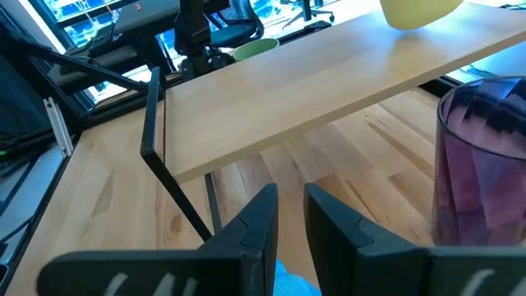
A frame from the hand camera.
Query: Is my end effector aligned on the board at x=329, y=78 inside 0.035 meters? True or false?
Result: False
Query: How much do the fingers need to go left or right to get in line with the mug at x=417, y=12? (Unit: m)
Result: Right: 0.140 meters
Query: What vertical jog, in the gripper's own frame, puts the fingertips in line with the mug at x=417, y=12? (Unit: m)
Result: Up: 0.090 meters
Query: How far ahead of your fingertips is the board at x=329, y=78, counting only the way the gripper faces? (Unit: m)
Result: 0.196 meters
